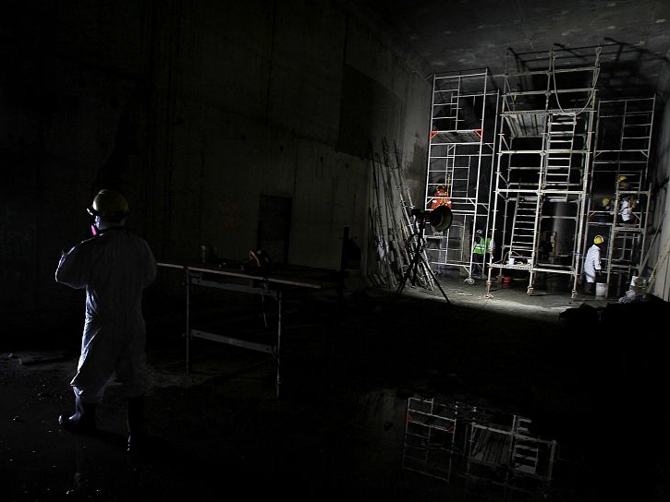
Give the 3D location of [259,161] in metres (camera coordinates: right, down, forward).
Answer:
(-1.47, -1.73, 8.25)

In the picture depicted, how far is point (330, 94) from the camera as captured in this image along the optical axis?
10102mm

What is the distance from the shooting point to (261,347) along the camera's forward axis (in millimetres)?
4186

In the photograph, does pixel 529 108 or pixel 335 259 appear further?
pixel 529 108

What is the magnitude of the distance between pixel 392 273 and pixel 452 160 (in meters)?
6.72

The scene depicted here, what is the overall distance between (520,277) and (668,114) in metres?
6.73

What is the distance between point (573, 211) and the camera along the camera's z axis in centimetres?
1572

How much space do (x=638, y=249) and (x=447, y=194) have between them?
6553 millimetres

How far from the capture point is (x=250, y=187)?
8122 millimetres

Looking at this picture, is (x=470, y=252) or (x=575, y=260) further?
(x=470, y=252)

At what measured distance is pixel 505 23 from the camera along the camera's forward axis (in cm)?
1088

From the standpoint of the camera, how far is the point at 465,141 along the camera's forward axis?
15.6m

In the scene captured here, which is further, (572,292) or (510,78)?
(510,78)

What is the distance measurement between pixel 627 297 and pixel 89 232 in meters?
10.7

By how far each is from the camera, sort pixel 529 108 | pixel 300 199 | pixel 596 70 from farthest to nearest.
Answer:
1. pixel 529 108
2. pixel 596 70
3. pixel 300 199

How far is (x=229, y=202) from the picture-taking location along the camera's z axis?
303 inches

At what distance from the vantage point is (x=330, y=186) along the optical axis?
10.4 meters

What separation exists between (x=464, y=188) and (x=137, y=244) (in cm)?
1494

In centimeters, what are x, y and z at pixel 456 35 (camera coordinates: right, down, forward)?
(340, -602, 1182)

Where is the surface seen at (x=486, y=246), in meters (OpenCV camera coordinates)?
(5.32, -0.15, 14.87)

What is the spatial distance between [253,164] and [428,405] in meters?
5.64

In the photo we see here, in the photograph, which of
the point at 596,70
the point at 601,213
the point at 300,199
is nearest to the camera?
the point at 300,199

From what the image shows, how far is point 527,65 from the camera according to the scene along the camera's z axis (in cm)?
1340
